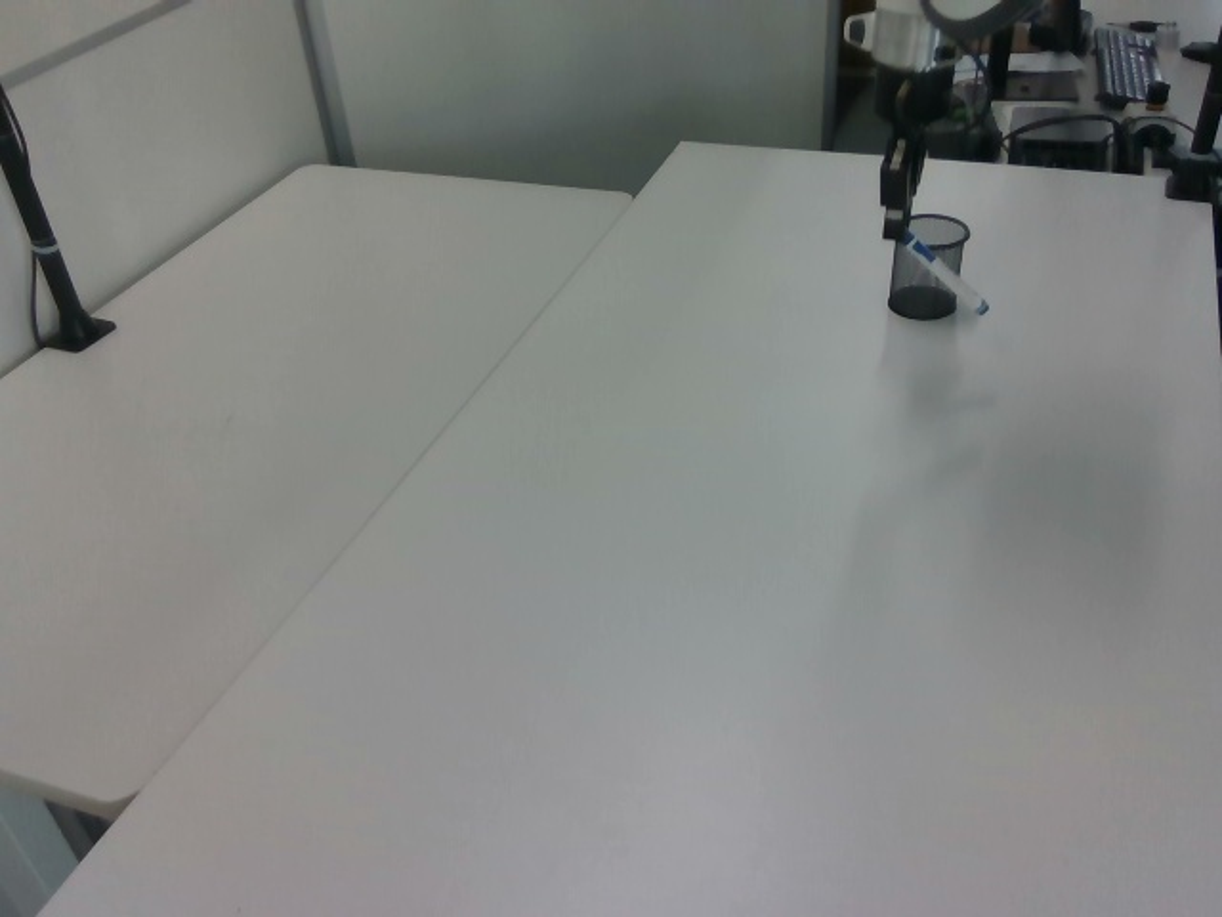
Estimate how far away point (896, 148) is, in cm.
114.6
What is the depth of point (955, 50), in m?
1.095
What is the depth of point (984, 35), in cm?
97.3
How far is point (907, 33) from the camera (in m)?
1.082
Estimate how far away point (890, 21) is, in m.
1.088
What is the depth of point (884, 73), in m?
1.132
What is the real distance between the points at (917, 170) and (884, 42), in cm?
13.3
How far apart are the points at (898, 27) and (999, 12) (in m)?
0.149
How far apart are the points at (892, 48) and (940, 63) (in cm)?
4.7
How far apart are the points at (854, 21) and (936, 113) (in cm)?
12.6
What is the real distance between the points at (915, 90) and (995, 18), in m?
0.161
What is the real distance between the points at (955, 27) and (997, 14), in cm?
3.6
